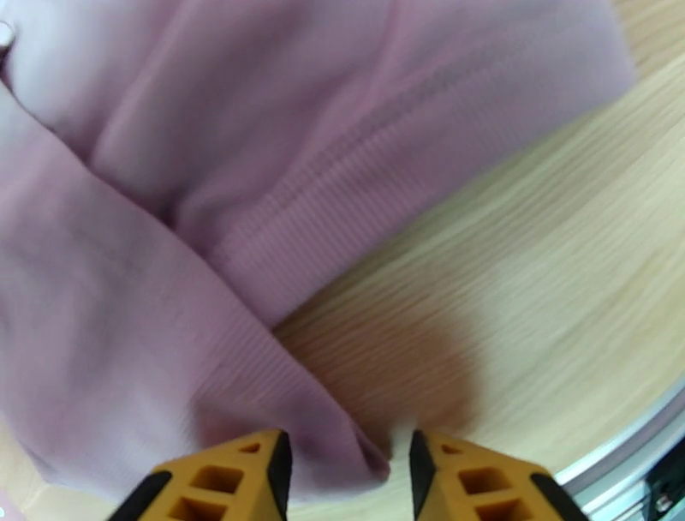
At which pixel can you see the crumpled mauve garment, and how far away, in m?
[257, 213], 0.083 m

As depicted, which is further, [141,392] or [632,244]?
[141,392]

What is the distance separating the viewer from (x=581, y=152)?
0.236ft

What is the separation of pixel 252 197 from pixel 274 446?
2.36 inches

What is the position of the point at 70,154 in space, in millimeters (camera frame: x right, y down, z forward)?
(-88, -36, 83)

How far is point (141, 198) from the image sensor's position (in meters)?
0.086

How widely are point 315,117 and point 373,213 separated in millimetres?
26

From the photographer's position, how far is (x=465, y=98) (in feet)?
0.235

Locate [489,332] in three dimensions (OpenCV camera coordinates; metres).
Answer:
(0.037, 0.016, 0.086)

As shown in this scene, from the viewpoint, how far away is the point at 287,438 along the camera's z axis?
0.277 feet

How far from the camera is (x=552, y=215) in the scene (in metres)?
0.077

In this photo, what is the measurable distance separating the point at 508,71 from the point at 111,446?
0.622ft

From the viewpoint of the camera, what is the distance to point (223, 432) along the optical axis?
97 millimetres

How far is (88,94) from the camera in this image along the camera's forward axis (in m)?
0.080

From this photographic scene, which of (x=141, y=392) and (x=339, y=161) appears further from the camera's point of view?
(x=141, y=392)

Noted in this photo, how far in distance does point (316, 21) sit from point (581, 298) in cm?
9.9

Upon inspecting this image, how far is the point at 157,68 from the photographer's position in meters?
0.077
